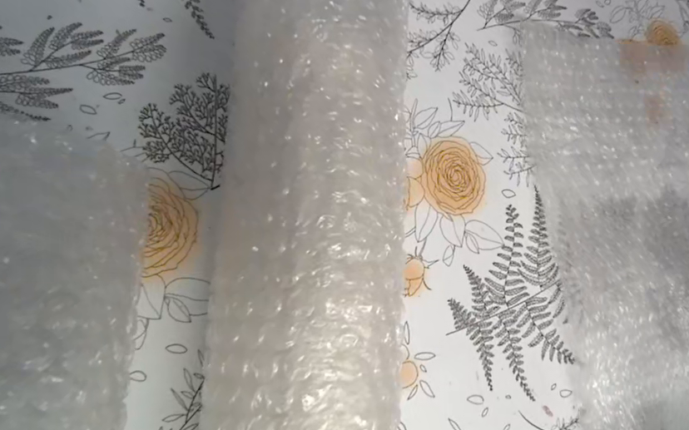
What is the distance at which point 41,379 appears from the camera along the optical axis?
0.163 metres

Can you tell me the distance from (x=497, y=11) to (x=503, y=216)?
11.8cm

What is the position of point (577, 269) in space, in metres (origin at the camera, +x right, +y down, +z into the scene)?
(0.139, 0.031, 0.311)

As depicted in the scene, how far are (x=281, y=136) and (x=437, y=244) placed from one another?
111 mm

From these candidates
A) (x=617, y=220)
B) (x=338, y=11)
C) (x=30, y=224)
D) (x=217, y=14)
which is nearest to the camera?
(x=30, y=224)

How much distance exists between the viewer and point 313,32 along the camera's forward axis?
0.212 meters

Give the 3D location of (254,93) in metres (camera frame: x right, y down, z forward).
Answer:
(-0.031, -0.042, 0.217)

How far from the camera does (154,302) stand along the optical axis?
0.787ft

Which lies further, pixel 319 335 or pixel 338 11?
pixel 338 11

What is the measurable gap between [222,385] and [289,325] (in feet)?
0.101

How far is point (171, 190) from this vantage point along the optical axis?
24.9 cm

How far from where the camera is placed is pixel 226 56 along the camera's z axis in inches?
10.47

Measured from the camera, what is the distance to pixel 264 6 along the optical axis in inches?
8.65

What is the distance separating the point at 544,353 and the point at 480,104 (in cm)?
13.5

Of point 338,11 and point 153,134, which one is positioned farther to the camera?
point 153,134

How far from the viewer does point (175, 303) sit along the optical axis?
0.796 feet

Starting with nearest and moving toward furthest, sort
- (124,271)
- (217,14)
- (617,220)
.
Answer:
(124,271)
(217,14)
(617,220)

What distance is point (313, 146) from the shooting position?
20.4 centimetres

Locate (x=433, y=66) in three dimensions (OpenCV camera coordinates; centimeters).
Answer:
(5.1, -7.5, 30.3)

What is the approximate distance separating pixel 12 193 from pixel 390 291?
11.6cm

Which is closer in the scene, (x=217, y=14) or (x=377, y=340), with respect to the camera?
(x=377, y=340)

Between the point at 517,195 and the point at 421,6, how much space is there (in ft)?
0.367

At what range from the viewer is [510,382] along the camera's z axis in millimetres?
284
